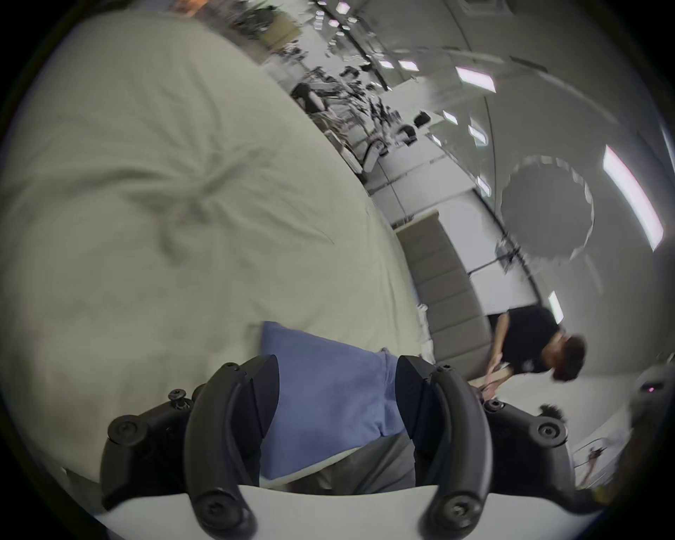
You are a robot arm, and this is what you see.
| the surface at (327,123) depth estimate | 1.251 m |
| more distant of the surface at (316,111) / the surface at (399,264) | The surface at (316,111) |
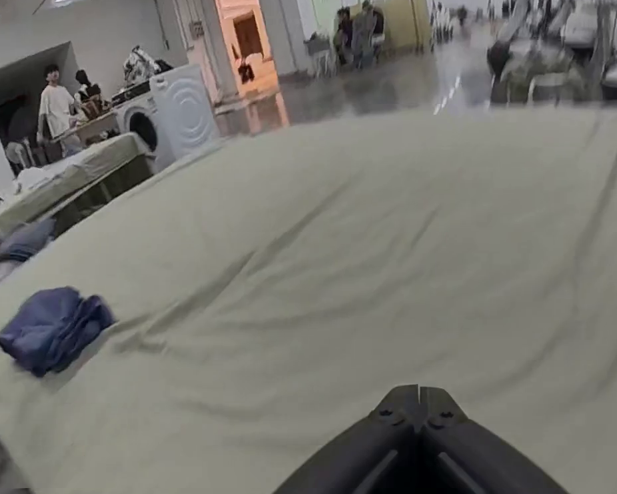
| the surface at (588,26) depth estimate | 3.330 m |
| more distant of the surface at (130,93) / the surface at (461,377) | The surface at (130,93) |
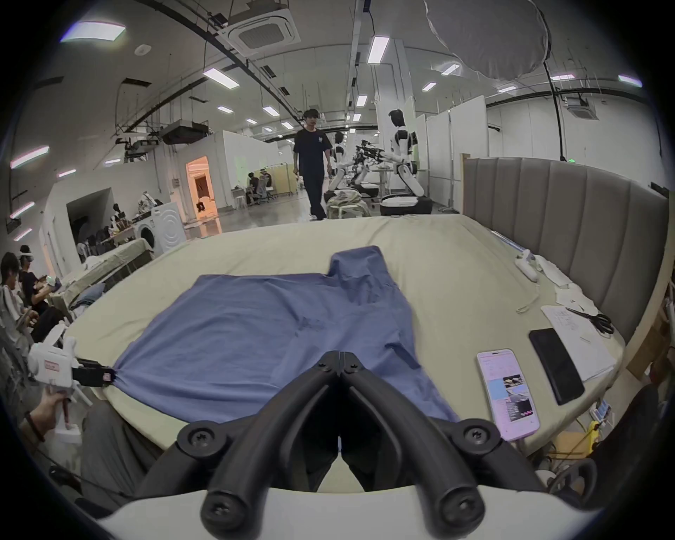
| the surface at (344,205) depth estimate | 1.592 m |
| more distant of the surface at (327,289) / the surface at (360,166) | The surface at (360,166) |
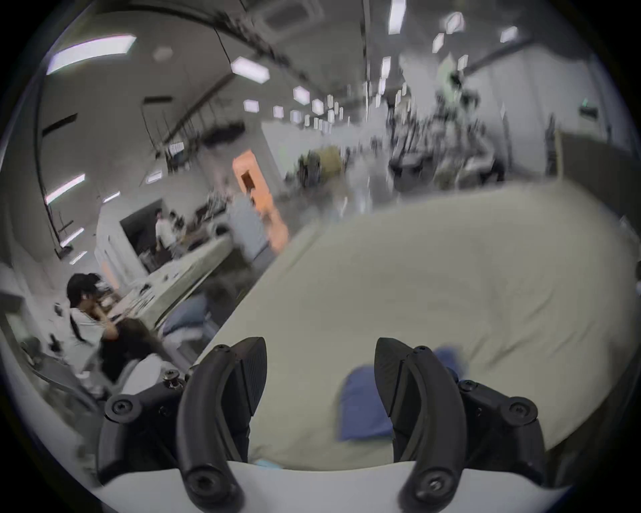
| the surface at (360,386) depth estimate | 0.302 m |
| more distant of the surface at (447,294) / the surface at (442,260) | The surface at (442,260) |
